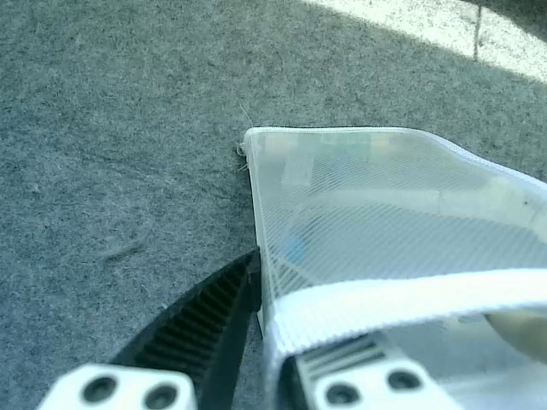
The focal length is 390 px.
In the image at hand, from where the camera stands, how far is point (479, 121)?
288mm

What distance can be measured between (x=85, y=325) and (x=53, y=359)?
0.095 ft

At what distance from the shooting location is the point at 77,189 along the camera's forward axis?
0.269 m

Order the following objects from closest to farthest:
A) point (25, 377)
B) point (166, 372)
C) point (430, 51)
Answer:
point (166, 372) < point (25, 377) < point (430, 51)

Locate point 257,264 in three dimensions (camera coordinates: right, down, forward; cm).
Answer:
(-0.5, 2.1, 13.4)

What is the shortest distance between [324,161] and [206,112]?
92 mm

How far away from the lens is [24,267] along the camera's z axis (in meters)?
0.262

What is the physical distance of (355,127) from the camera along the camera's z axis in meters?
0.283

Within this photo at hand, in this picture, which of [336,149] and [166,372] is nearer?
[166,372]

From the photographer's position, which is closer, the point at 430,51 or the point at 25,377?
the point at 25,377

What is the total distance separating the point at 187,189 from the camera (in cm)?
27.3

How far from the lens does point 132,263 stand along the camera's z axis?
26.5 cm

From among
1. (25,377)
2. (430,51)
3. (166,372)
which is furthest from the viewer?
(430,51)

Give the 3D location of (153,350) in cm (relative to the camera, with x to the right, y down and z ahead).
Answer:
(-2.7, 3.3, 8.7)

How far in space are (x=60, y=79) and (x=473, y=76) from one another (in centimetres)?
30.4

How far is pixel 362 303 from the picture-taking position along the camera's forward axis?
96 mm

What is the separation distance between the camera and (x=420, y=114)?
28.7 centimetres

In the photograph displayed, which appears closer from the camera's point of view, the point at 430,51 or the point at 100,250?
the point at 100,250

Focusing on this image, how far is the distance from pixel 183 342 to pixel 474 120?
27.8 cm

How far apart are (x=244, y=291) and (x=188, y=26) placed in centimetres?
23.9

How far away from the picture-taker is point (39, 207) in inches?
10.50

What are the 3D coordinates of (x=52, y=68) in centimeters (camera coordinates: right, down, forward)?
(-15.9, -9.8, 27.9)

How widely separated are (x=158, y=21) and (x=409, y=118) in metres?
0.199
